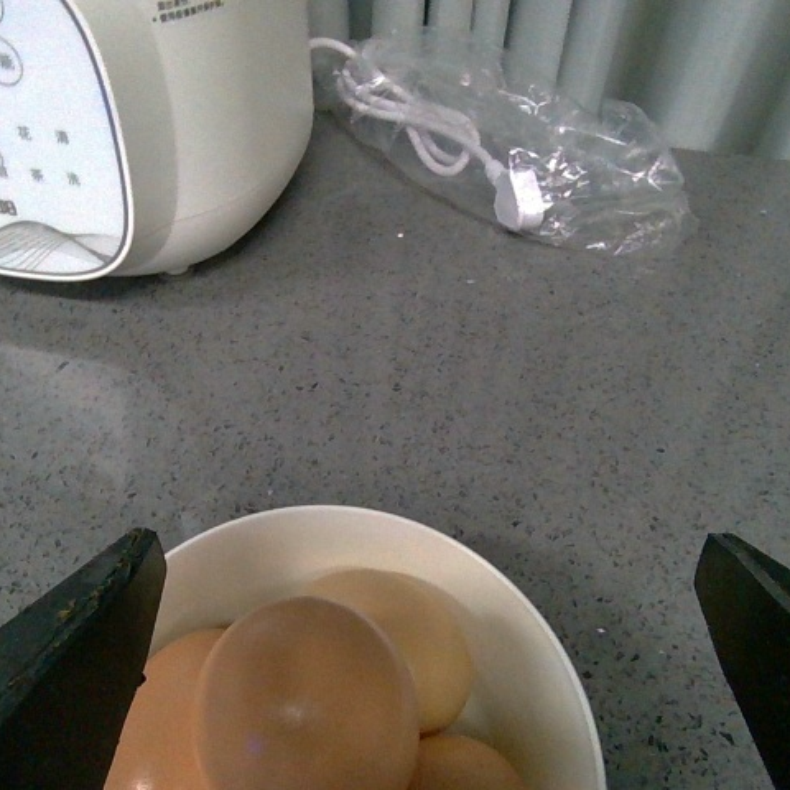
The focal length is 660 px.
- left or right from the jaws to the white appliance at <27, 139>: left
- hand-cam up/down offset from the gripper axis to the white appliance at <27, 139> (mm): up: 33
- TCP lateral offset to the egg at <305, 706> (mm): left: 18
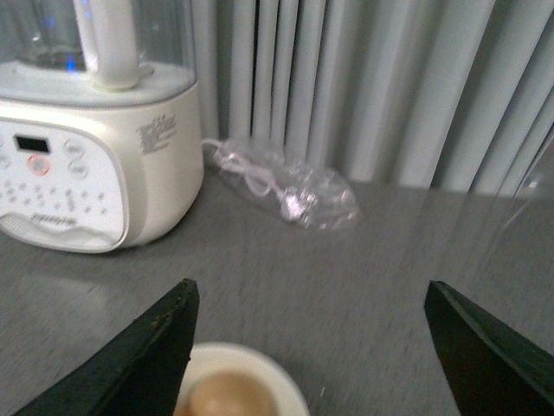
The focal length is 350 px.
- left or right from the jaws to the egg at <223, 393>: left
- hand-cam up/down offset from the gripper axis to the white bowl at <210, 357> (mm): down: 135
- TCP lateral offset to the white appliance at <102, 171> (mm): left: 165
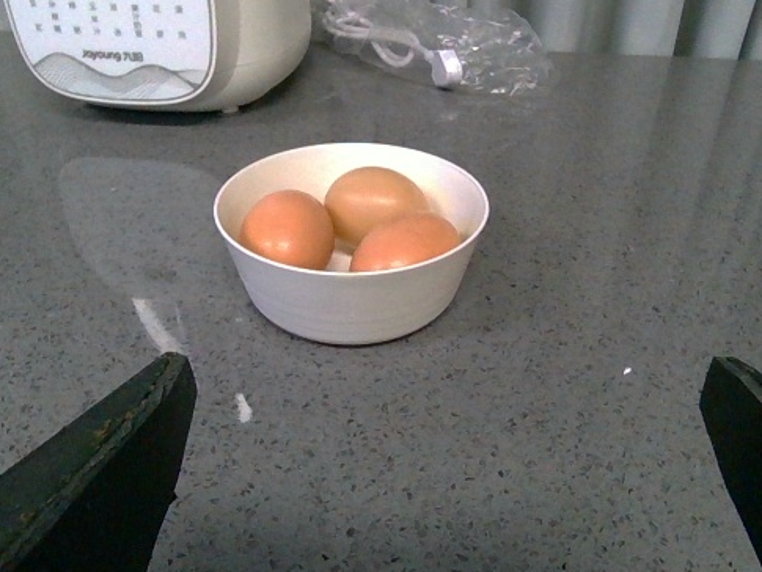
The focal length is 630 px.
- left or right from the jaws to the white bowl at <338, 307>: left
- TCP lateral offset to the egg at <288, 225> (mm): left: 50
